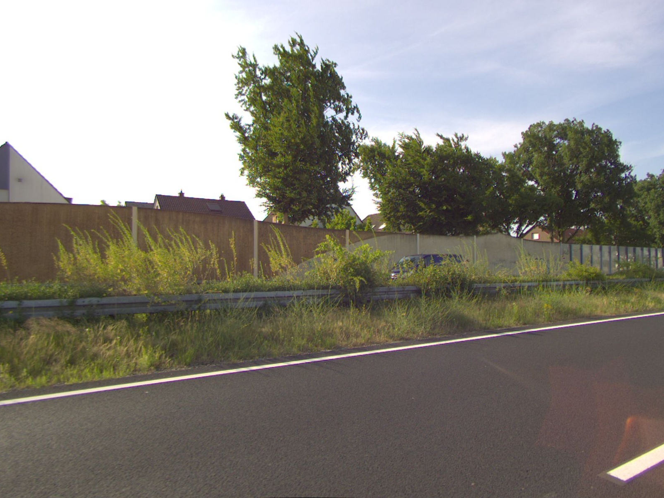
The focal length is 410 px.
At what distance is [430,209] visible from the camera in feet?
110

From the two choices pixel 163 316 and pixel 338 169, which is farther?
pixel 338 169

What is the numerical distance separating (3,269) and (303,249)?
1381cm

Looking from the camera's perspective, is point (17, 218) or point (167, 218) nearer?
point (17, 218)

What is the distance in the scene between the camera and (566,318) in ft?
33.4

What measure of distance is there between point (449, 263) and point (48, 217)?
1589 cm

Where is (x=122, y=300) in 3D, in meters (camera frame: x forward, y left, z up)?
(6.99, 3.69, -0.87)

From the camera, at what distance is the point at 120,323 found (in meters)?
6.45

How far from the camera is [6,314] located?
5.88 meters

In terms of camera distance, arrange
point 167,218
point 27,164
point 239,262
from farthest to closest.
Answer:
point 27,164, point 239,262, point 167,218

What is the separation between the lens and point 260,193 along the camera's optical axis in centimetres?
2805

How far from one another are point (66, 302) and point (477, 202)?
33346 mm

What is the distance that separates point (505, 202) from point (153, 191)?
1433 inches

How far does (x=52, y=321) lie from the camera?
5.88 meters

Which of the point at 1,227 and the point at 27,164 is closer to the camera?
the point at 1,227

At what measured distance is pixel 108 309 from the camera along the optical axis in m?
6.89

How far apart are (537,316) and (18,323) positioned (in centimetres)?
1078

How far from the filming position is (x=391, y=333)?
25.7 feet

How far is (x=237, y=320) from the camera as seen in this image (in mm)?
7250

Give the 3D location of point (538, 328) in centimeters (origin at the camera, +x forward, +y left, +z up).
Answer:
(862, -423, -157)

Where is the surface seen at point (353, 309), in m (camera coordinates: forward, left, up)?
(8.41, -0.43, -1.19)

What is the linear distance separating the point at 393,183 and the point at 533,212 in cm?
1466

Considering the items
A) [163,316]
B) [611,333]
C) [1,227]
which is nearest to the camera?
[163,316]
